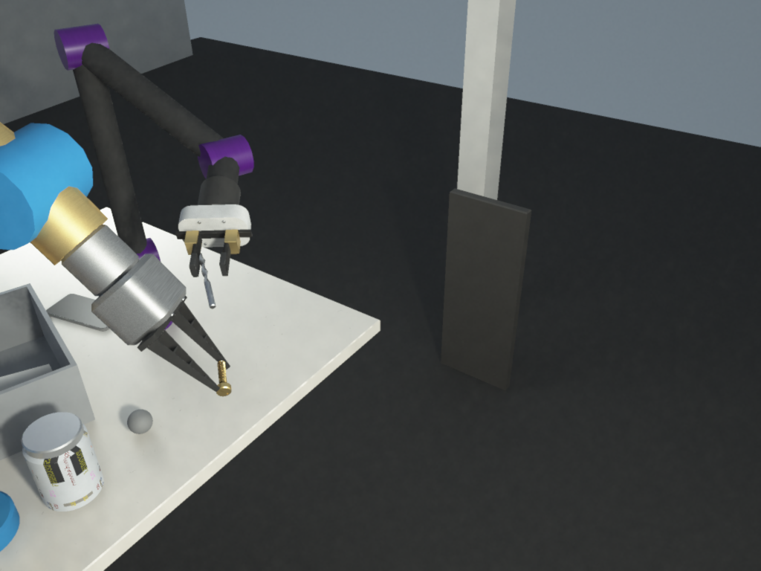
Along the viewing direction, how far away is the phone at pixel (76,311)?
~1.40 m

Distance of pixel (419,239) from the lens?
~3.39 m

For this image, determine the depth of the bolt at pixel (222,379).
~0.68 m

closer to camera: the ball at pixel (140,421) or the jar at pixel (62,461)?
the jar

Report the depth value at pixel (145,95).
~1.06 m

